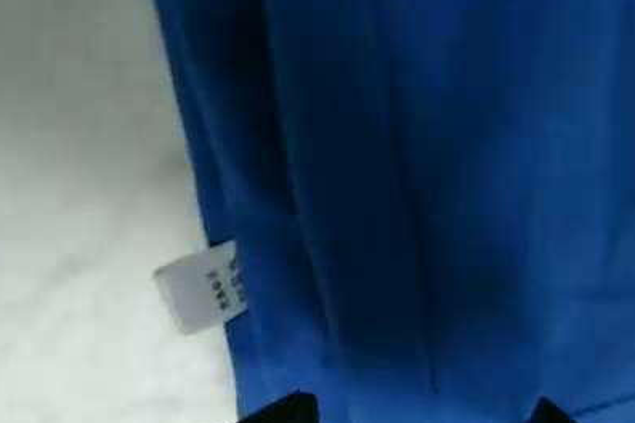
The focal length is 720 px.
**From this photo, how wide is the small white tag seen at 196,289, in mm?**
approximately 15 millimetres

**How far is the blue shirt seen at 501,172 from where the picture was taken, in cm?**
approximately 13.6 centimetres

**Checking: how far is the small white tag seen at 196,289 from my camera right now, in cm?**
approximately 14.4 centimetres

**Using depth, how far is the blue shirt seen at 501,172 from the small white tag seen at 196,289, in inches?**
approximately 2.5 inches

